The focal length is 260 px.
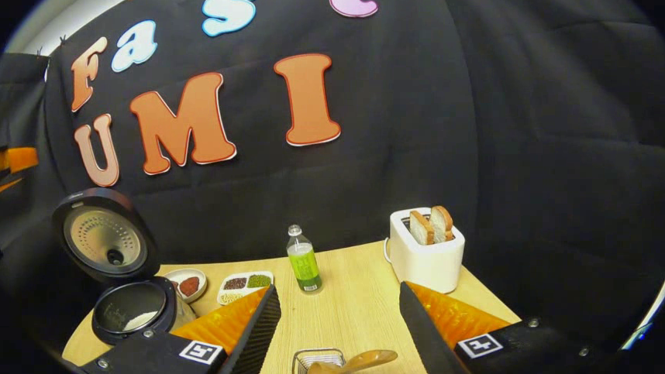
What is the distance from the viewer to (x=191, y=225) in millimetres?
744

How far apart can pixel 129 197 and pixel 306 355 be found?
2.765 feet

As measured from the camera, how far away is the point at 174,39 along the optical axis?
53.7 cm

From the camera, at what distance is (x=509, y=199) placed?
2.075ft

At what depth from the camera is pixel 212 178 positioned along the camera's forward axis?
2.297 ft

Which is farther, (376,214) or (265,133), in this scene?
(376,214)

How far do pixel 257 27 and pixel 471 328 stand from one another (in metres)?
0.825

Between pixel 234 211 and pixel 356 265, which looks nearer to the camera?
pixel 356 265

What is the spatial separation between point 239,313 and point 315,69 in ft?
2.255

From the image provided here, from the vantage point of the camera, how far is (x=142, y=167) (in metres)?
0.666

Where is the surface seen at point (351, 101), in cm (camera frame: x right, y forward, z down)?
(5.4, 66.3, -27.6)

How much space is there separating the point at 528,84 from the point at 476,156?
1.143ft

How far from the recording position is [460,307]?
0.097m

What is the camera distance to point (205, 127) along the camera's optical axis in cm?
64.8

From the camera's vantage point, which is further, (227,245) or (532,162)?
(227,245)

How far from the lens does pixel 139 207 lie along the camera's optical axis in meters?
0.709

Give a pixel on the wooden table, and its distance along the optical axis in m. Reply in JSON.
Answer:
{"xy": [363, 307], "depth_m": 0.453}

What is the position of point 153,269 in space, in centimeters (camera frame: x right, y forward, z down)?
(-39.3, 41.4, 21.0)
